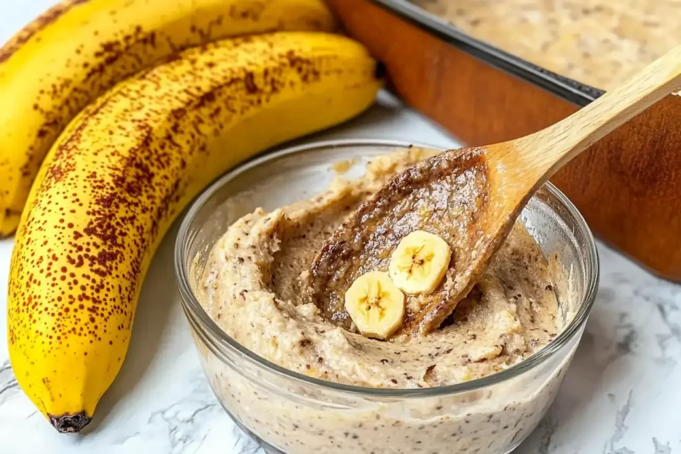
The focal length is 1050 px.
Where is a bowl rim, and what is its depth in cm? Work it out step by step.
Location: (269, 366)
Endpoints: (177, 267), (586, 318)
Apparent size = √((586 − 177)² + (318 − 267)²) = 412 px
True size ≈ 13.9 cm
Distance from the camera = focal length × true size / apparent size = 1050 × 13.9 / 412 = 35.4 cm
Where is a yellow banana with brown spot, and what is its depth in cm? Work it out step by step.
Location: (149, 190)
Endpoints: (10, 359), (296, 32)
Apparent size = √((296 − 10)² + (359 − 32)²) = 434 px
True size ≈ 18.4 cm
Distance from the camera = focal length × true size / apparent size = 1050 × 18.4 / 434 = 44.5 cm
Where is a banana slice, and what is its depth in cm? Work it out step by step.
Location: (375, 305)
Endpoints: (365, 273), (386, 338)
Apparent size = √((386 − 365)² + (338 − 273)²) = 68 px
True size ≈ 2.5 cm
Distance from the camera = focal length × true size / apparent size = 1050 × 2.5 / 68 = 38.6 cm
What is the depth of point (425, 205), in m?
0.401
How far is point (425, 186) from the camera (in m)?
0.403
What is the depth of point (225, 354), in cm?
35.0
